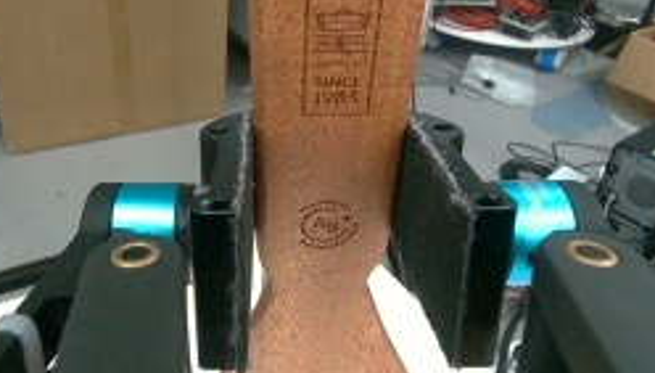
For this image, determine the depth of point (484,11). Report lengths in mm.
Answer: Its depth is about 2762 mm.
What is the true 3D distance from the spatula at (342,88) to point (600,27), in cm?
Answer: About 324.6 cm.
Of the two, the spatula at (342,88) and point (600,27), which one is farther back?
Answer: The more distant is point (600,27).
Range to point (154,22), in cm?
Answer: Close to 170.5 cm.
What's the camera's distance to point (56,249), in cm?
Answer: Somewhere near 140.1 cm.
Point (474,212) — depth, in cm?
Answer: It's about 7.4 cm away.
